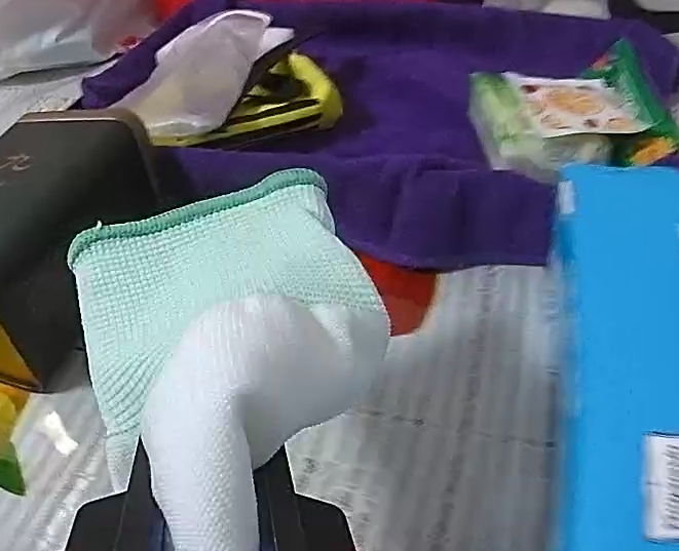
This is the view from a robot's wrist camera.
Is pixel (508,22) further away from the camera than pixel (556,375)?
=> yes
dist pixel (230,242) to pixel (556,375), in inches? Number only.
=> 5.4
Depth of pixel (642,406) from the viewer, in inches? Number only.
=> 5.6
